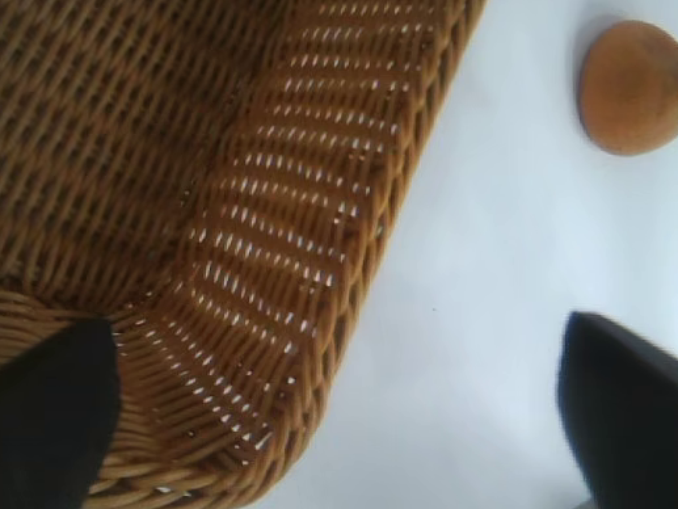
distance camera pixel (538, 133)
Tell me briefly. Its depth is about 39.5 cm.
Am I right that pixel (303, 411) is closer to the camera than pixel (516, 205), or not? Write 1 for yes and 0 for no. 1
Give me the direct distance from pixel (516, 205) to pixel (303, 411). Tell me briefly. About 23.6 cm.
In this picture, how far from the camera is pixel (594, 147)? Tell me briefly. Maybe 42.5 cm.
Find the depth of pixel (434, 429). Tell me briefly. About 38.8 cm.
